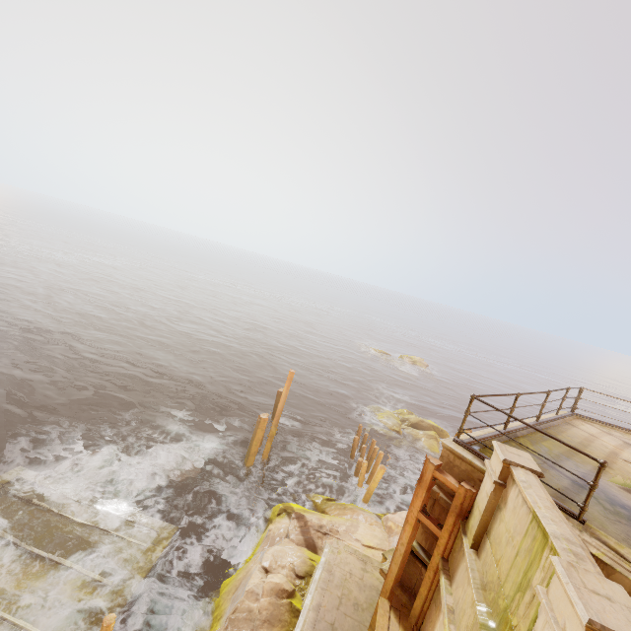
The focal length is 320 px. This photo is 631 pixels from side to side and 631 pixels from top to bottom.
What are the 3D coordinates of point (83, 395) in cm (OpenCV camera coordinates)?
(-1445, 500, 1964)

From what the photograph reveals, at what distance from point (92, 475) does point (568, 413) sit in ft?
60.2

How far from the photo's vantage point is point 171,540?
11.2 m

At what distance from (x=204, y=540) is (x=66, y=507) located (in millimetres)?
5147

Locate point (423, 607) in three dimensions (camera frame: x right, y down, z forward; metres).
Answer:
(1.96, 5.31, 5.73)

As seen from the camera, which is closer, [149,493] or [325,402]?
[149,493]

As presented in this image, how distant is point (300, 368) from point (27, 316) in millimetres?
26500

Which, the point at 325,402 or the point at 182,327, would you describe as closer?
the point at 325,402

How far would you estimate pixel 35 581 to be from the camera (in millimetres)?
8945

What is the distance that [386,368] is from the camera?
148 ft

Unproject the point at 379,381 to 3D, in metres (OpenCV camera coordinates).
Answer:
(7.89, 8.13, 39.12)

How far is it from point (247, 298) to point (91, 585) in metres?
67.9

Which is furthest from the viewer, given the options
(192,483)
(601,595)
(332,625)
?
(192,483)

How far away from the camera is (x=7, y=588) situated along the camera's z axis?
339 inches

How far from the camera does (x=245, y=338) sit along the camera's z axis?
41469 mm

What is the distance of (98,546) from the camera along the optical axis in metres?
10.4

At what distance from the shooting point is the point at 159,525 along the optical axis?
1173 cm

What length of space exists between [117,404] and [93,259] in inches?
2539

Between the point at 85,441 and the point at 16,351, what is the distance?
12534 millimetres

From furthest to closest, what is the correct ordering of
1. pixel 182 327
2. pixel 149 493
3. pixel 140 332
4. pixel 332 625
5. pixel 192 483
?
1. pixel 182 327
2. pixel 140 332
3. pixel 192 483
4. pixel 149 493
5. pixel 332 625

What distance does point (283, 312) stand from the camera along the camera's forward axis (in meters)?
69.8

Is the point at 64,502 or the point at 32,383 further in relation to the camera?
the point at 32,383

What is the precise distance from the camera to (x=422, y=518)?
5922 millimetres
